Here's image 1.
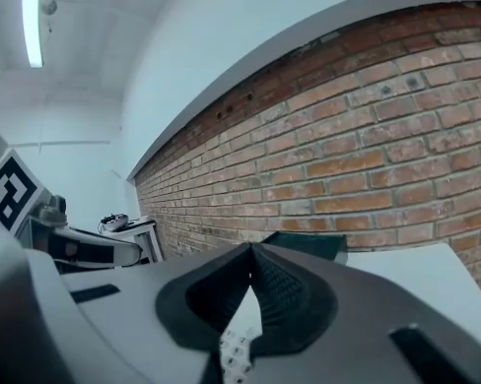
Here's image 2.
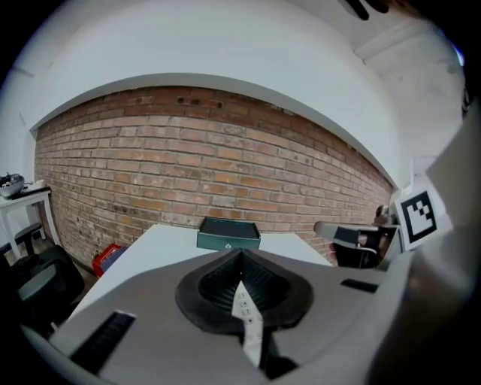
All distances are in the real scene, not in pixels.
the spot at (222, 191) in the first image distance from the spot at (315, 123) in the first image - 51.8 cm
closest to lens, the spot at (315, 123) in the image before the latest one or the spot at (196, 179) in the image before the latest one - The spot at (315, 123) in the image before the latest one
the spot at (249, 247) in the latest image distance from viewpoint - 41.7 cm
